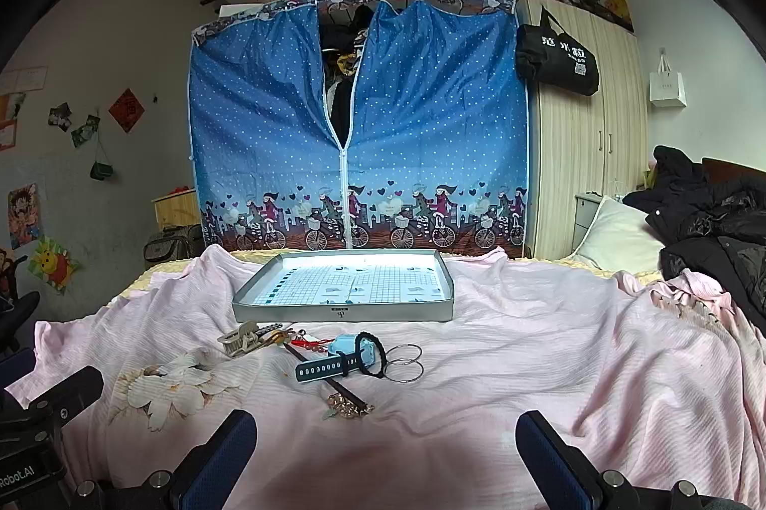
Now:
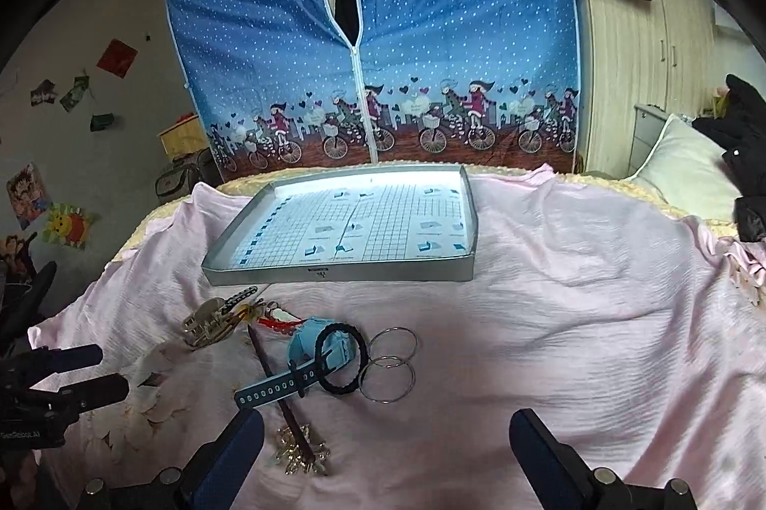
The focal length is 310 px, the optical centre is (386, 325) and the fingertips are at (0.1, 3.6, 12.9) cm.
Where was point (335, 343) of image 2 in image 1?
[366, 346]
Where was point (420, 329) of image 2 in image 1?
[421, 344]
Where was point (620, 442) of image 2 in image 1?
[573, 385]
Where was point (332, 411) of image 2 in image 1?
[370, 384]
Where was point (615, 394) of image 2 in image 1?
[564, 369]
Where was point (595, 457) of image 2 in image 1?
[555, 397]
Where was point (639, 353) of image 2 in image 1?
[578, 347]
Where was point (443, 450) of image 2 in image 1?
[453, 401]
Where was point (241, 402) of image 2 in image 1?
[300, 374]
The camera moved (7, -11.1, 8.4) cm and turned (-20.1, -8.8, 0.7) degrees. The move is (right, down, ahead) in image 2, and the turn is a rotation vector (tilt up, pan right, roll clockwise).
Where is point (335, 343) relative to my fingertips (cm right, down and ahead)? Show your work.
Match in image 1: (366, 346)
Lens distortion: small
With the camera's turn undone = (366, 346) rotated by (20.1, 8.8, -0.7) degrees = (414, 234)
Parallax in y = 234 − 343 = -109 px
Pixels from centre = 234 − 325 = -91 px
Depth = (focal length × move down − pixels from centre × move ahead) ÷ parallax = (310 × (-11.1) − (-91) × 8.4) ÷ (-109) = (-3441 − (-764.4)) ÷ (-109) = -2676.6 ÷ (-109) = 24.6 cm
Right of the camera = (x − centre x) × depth ÷ focal length = (335 − 386) × 24.6 ÷ 310 = -4.0 cm
Down from the camera = (y − centre y) × depth ÷ focal length = (343 − 325) × 24.6 ÷ 310 = 1.4 cm
Offset = (right, down, depth) − fingertips = (-4.0, 1.4, 24.6) − (0.1, 3.6, 12.9) = (-4.1, -2.2, 11.7) cm
Would the fingertips close on that exact spot? no
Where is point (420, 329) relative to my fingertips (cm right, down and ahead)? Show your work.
Match in image 1: (421, 344)
Lens distortion: small
With the camera's turn undone = (421, 344) rotated by (20.1, 8.8, -0.7) degrees = (473, 230)
Parallax in y = 230 − 329 = -99 px
Pixels from centre = 230 − 325 = -95 px
Depth = (focal length × move down − pixels from centre × move ahead) ÷ parallax = (310 × (-11.1) − (-95) × 8.4) ÷ (-99) = (-3441 − (-798)) ÷ (-99) = -2643 ÷ (-99) = 26.7 cm
Right of the camera = (x − centre x) × depth ÷ focal length = (420 − 386) × 26.7 ÷ 310 = 2.9 cm
Down from the camera = (y − centre y) × depth ÷ focal length = (329 − 325) × 26.7 ÷ 310 = 0.3 cm
Offset = (right, down, depth) − fingertips = (2.9, 0.3, 26.7) − (0.1, 3.6, 12.9) = (2.8, -3.3, 13.8) cm
Would the fingertips close on that exact spot? no
